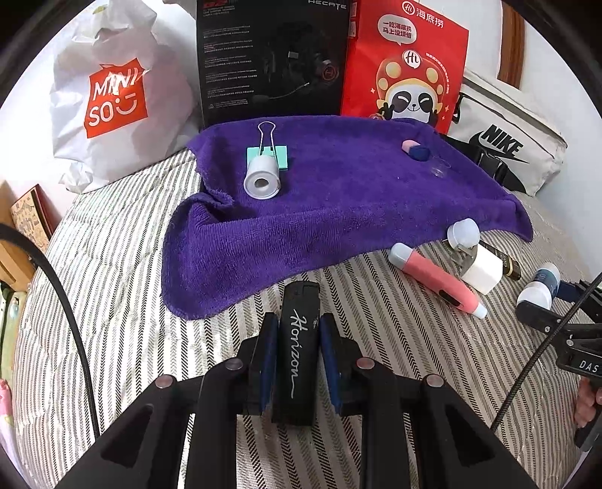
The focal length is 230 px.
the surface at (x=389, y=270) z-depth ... 15.4 cm
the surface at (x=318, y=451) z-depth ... 8.2 cm
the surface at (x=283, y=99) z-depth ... 27.2 cm
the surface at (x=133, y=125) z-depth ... 18.2 cm
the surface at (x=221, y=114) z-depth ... 26.8 cm
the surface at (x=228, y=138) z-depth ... 24.0 cm
